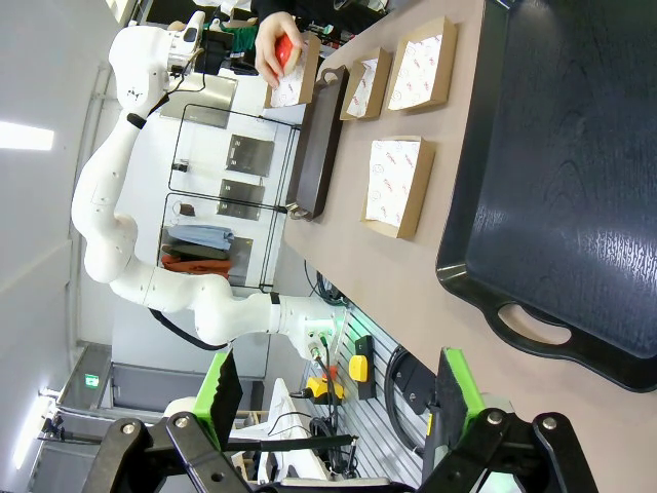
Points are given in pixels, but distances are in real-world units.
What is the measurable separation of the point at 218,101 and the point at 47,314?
2.94 metres

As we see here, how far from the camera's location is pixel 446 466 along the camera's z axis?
0.07 metres

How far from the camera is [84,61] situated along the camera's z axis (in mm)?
2657

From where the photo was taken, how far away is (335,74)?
0.87 m

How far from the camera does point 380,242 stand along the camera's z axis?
0.59 metres

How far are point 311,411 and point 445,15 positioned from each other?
3.299 feet

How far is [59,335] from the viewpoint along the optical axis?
10.458 feet

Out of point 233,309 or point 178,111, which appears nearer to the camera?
point 233,309

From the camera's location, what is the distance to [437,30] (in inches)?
18.45

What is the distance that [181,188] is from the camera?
3904 millimetres

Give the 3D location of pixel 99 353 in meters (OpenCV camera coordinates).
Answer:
(-2.901, 1.222, 3.870)

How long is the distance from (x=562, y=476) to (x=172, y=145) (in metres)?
4.33

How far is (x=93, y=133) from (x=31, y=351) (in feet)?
7.82

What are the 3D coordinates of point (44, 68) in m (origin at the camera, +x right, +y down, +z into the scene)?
(-2.225, -1.437, 1.979)

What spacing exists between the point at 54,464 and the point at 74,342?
167.6 centimetres

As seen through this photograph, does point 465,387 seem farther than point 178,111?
No

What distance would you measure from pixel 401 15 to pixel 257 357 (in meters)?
4.22

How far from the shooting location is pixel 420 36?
523 millimetres

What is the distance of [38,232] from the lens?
2.55 metres

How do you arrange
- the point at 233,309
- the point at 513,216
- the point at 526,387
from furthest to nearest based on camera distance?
the point at 233,309
the point at 513,216
the point at 526,387

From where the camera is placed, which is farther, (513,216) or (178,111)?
(178,111)

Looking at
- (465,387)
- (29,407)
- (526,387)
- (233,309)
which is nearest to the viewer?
(465,387)

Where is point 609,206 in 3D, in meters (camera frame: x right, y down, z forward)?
(0.222, -0.039, 0.241)
